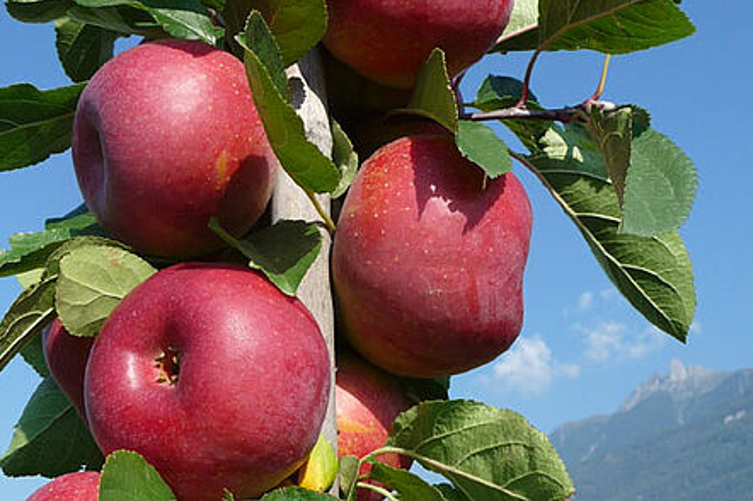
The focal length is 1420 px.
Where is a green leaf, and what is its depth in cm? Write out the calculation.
Position in the image: (600, 229)
Edge pixels: (544, 135), (689, 328)
Apparent size = √((689 - 544)² + (328 - 135)²) = 241 px
True size ≈ 8.3 cm
Depth = focal length × true size / apparent size = 1420 × 8.3 / 241 = 48.9 cm
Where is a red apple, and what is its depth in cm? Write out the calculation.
Position in the image: (430, 259)
Edge pixels: (430, 135), (431, 377)
Apparent size = √((431 - 430)² + (377 - 135)²) = 242 px
True size ≈ 7.7 cm
Depth = focal length × true size / apparent size = 1420 × 7.7 / 242 = 45.2 cm
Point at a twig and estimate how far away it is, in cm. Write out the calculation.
Position in the image: (539, 113)
Edge pixels: (460, 118), (615, 108)
Apparent size = √((615 - 460)² + (118 - 108)²) = 155 px
True size ≈ 5.2 cm
Depth = focal length × true size / apparent size = 1420 × 5.2 / 155 = 47.6 cm
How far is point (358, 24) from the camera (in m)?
0.47
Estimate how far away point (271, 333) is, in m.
0.41
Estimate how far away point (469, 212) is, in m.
0.46
